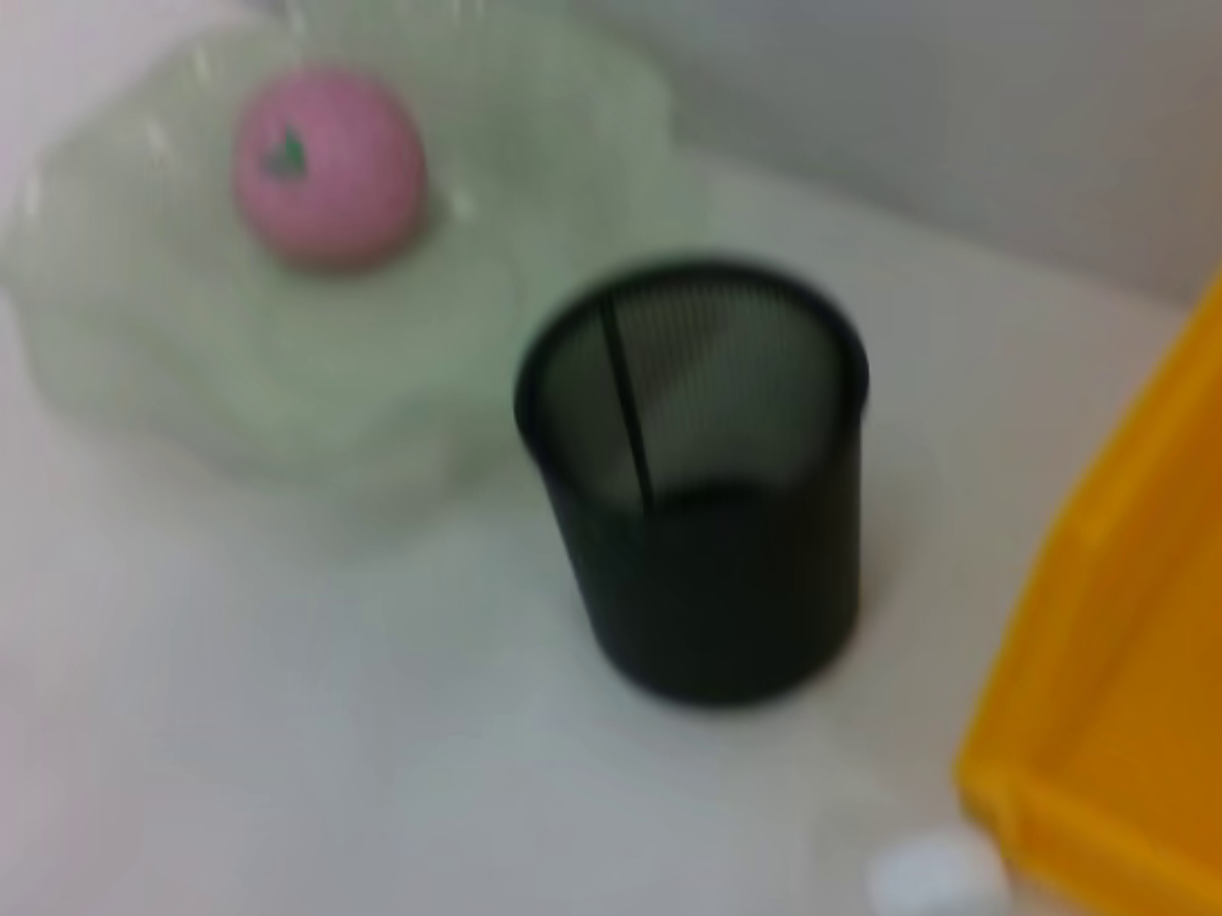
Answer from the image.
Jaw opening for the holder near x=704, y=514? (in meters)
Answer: 0.077 m
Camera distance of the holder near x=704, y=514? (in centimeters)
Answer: 30.0 cm
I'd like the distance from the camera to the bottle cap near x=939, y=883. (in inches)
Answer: 13.4 in
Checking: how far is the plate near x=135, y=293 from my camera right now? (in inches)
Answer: 16.7 in
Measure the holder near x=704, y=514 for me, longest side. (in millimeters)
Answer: 119 mm
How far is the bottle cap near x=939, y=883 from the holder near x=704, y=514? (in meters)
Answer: 0.116 m
